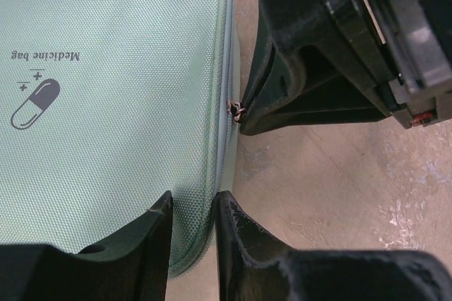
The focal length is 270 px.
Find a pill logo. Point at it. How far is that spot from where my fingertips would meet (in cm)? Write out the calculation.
Where the fingertips would meet: pixel (199, 197), depth ~ 14.8 cm
Pill logo: pixel (42, 97), depth ~ 17.8 cm
Forward = object depth - fingertip depth = 17.8 - 14.8 = 3.0 cm
Right of the fingertips ~ -10.5 cm
Down from the fingertips ~ -6.0 cm
Distance = sqrt(forward**2 + right**2 + down**2) = sqrt(3.0**2 + (-10.5)**2 + (-6.0)**2) = 12.5 cm
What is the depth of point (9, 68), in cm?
18.6
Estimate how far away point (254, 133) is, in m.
0.167
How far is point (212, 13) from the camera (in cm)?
17.0
